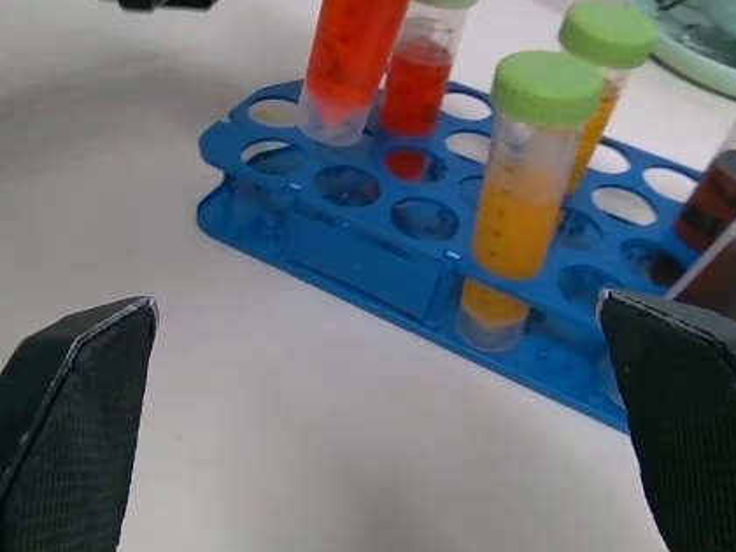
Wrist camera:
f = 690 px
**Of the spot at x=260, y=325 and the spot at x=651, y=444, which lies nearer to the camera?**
the spot at x=651, y=444

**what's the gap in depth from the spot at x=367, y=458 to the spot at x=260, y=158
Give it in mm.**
50 mm

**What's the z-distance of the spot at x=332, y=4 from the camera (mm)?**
245 mm

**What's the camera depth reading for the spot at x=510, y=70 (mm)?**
218 mm

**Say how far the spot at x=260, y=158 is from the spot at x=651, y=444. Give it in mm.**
230 mm

